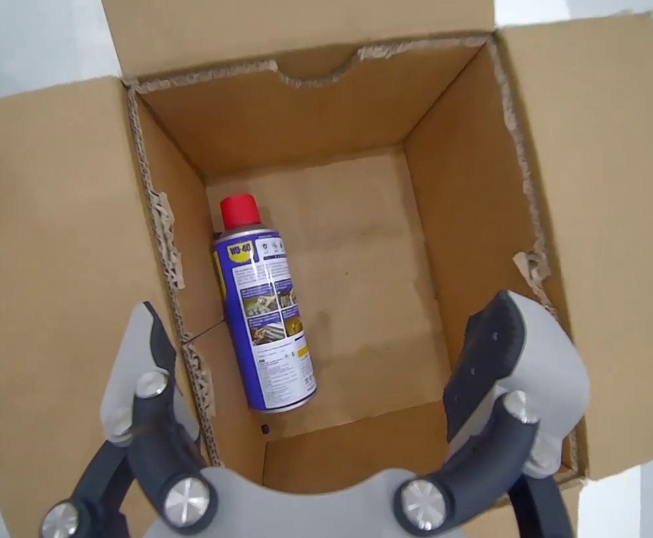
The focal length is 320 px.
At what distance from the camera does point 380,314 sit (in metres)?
0.338

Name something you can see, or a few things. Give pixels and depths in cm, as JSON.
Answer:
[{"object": "blue spray can", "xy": [264, 320], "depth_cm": 25.9}]

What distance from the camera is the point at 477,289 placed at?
272 millimetres

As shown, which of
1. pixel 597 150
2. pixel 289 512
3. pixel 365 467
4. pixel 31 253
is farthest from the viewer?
pixel 365 467

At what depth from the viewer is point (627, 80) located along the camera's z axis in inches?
7.71

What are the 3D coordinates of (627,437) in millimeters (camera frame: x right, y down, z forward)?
(202, 112, 190)

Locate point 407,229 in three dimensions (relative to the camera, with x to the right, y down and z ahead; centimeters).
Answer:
(8.6, -4.2, 34.4)

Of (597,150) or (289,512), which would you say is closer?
(289,512)

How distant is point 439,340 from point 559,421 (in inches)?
11.31

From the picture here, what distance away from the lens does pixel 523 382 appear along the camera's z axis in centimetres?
7.2

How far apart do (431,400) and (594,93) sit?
0.303m

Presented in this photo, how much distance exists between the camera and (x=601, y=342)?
0.191 metres

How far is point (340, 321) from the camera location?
0.332m

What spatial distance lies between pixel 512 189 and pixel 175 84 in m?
0.219

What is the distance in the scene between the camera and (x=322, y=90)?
22.0 centimetres

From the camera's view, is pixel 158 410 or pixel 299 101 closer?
pixel 158 410

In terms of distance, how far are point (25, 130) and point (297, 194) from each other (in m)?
0.216

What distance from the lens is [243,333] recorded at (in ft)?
0.859
